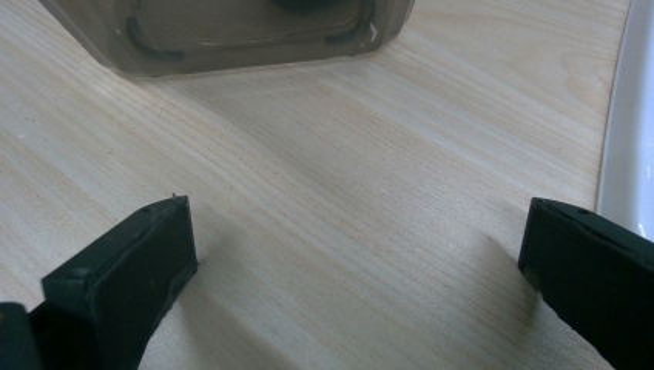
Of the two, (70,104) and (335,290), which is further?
(70,104)

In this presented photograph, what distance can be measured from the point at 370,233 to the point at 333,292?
0.068 ft

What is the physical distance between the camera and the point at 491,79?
0.428 ft

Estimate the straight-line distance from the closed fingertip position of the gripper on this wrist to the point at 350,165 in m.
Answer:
0.013

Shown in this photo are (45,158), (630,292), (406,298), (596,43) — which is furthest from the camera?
(596,43)

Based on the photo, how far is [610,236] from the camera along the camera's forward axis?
62 mm

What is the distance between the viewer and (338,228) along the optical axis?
4.06 inches

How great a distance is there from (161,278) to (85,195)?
6.1 cm

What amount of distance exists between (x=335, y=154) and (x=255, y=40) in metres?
0.063

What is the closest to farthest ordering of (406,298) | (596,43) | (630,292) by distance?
(630,292) → (406,298) → (596,43)

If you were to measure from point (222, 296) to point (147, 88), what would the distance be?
0.086 meters

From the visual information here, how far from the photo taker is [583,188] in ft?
0.358

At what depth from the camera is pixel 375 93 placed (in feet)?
0.417

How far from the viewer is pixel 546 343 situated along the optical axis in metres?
0.089

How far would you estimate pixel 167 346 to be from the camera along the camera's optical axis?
8.9 cm

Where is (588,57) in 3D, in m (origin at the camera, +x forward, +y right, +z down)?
(0.136, 0.107, -0.052)

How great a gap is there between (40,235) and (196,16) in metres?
0.101

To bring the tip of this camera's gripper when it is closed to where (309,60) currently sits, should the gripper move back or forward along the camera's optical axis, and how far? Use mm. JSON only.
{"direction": "forward", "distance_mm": 22}

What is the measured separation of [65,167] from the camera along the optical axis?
11.3cm

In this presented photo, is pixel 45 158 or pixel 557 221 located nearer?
pixel 557 221

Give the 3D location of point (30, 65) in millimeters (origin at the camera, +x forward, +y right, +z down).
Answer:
(134, -119, -48)

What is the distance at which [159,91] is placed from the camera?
0.419 ft

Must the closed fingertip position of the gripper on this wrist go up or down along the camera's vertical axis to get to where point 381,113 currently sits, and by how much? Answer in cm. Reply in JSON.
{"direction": "up", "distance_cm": 3.3}

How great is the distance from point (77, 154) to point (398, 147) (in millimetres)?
111

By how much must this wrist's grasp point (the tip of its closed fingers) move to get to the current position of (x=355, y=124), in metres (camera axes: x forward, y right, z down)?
(0.008, 0.002, -0.028)

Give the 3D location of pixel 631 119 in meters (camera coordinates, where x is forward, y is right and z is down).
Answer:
(0.118, 0.108, -0.023)

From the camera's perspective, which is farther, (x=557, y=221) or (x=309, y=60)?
(x=309, y=60)
